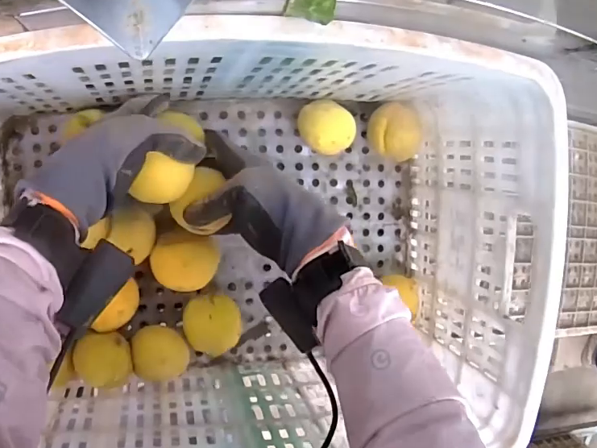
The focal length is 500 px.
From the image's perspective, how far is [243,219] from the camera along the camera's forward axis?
1.477 ft

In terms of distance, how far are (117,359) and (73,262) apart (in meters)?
0.214

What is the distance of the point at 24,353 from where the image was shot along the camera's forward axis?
0.837ft

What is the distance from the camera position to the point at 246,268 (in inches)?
23.42

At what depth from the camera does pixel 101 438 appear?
405 mm

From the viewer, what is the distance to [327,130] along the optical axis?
0.548 meters

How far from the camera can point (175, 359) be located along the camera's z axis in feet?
1.732

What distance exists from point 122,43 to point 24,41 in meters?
0.104

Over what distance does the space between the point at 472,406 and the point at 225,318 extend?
29.3 centimetres

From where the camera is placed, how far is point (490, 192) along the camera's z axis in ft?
1.600

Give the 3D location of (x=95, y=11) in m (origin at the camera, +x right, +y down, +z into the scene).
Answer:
(-0.083, -0.101, 0.198)

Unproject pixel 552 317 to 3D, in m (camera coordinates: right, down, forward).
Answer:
(0.236, 0.067, 0.402)

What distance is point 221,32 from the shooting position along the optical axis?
0.974ft

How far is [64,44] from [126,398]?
0.377 metres

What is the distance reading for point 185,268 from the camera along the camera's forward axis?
509 mm

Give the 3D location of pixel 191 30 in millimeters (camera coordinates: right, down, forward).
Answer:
(-59, -124, 292)
